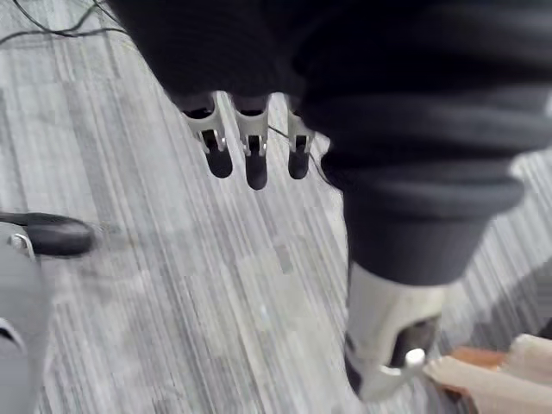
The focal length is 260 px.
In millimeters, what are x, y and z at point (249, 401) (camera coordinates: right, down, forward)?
(-70, 389, 544)

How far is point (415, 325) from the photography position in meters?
0.070

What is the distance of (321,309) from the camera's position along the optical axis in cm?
65.5

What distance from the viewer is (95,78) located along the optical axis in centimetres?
54.9

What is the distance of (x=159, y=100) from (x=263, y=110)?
57.2 cm

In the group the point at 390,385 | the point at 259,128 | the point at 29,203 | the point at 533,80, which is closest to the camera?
the point at 533,80

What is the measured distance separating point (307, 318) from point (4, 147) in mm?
698

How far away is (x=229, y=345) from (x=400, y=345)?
21.80 inches

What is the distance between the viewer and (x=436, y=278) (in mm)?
62

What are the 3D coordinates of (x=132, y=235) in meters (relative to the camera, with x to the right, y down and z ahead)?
(-0.305, 0.041, 0.528)

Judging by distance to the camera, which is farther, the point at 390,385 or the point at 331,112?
the point at 390,385

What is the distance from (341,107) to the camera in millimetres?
53

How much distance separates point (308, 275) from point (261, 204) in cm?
21.4

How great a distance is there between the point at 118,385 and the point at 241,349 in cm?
22.5

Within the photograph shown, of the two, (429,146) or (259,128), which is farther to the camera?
(259,128)

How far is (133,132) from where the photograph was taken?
56.0cm

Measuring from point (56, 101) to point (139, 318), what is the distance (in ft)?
1.503

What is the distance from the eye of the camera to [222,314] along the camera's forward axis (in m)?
0.561

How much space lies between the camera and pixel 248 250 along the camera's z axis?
2.004ft

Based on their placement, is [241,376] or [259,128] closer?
[259,128]

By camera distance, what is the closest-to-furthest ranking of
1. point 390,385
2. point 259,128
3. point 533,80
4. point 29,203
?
point 533,80 → point 390,385 → point 259,128 → point 29,203

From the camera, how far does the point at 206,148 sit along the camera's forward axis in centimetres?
14.7

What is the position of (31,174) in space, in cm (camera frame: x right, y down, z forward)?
(-46.5, -7.4, 47.9)
